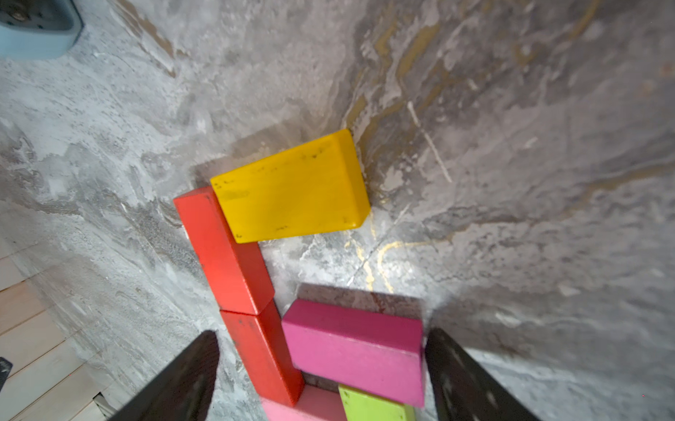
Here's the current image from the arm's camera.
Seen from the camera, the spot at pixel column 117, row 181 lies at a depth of 15.1 cm.
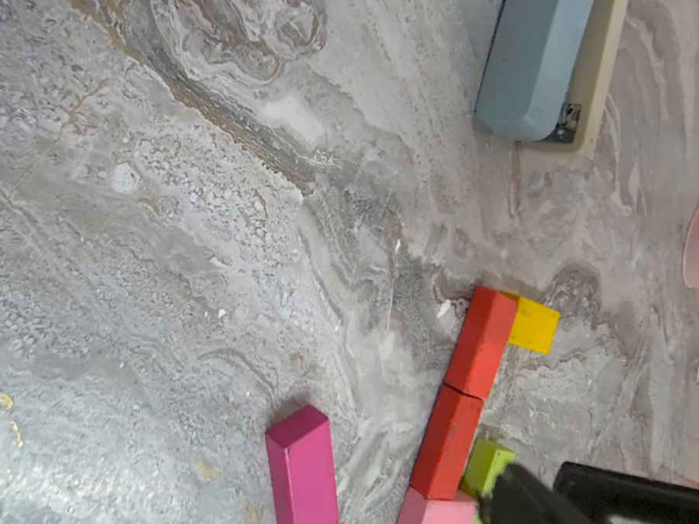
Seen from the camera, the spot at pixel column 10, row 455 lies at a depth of 16.6 cm.
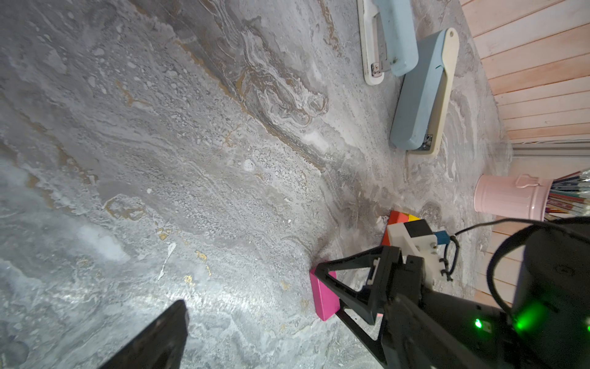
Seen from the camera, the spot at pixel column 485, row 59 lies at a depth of 42.5 cm.
